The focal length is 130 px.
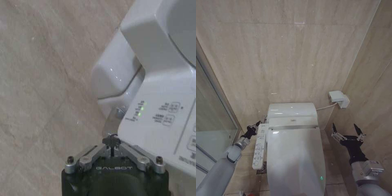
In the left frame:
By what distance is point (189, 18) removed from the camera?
5.42 inches

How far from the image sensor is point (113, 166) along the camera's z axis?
0.12 metres

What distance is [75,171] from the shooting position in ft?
0.38

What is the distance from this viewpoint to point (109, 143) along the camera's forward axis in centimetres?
16.2

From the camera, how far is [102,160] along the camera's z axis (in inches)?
5.24

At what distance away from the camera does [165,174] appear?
0.364 feet

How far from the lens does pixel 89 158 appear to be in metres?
0.12

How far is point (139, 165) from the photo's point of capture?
11.6 cm

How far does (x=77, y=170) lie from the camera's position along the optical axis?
11.4cm
